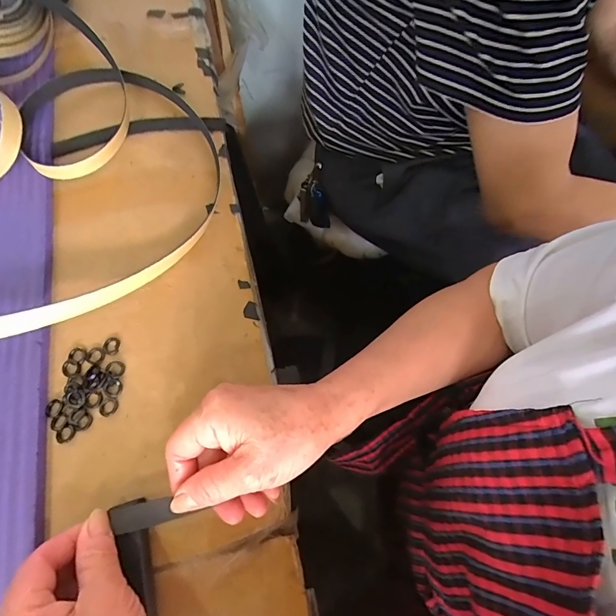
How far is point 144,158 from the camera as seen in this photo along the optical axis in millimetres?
351

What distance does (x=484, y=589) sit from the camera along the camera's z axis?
0.750ft

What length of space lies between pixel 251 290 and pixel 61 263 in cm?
15.8

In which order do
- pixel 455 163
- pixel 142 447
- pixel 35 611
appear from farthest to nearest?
pixel 455 163 > pixel 142 447 > pixel 35 611

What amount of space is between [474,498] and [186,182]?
332 millimetres

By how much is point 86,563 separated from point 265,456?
0.369 ft

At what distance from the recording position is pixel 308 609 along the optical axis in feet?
0.839

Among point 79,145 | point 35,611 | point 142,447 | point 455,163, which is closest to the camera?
point 35,611

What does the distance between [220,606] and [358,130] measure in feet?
1.774

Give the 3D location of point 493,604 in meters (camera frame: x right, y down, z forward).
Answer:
(0.108, 0.172, 0.221)

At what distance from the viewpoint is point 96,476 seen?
256mm

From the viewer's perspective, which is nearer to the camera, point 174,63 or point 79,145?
point 79,145

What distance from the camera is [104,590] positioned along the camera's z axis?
0.639 ft

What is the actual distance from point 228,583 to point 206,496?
0.072m

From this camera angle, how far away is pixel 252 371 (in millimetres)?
293

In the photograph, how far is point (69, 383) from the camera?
275 mm

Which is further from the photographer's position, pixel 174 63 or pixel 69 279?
pixel 174 63

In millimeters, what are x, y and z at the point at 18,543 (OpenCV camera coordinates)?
(-180, 147, 237)

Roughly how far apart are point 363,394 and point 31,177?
343mm

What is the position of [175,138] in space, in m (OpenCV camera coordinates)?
(-0.127, -0.162, 0.362)

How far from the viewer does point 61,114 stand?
1.193 ft

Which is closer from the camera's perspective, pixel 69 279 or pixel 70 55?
pixel 69 279

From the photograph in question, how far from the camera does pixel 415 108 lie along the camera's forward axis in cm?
46.5
